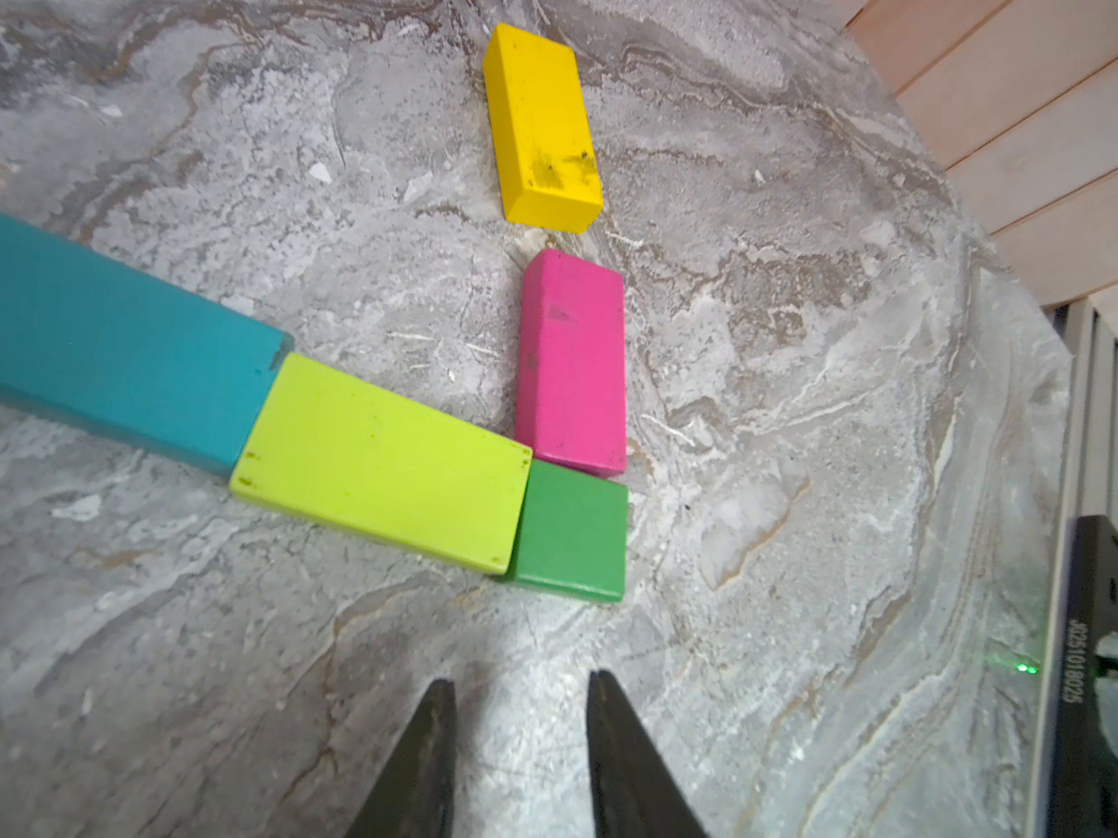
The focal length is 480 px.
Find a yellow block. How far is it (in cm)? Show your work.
Location: (542, 133)
Endpoints: (526, 32), (557, 228)
Size in the image = sqrt((557 - 526)^2 + (228 - 32)^2) = 198 px
Actual size: about 6.2 cm
Distance = focal length * actual size / size in the image = 480 * 6.2 / 198 = 15.0 cm
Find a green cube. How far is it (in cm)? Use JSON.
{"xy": [574, 512], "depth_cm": 11.8}
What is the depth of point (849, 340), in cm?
21.8
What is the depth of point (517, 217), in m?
0.151
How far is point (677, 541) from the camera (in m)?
0.148
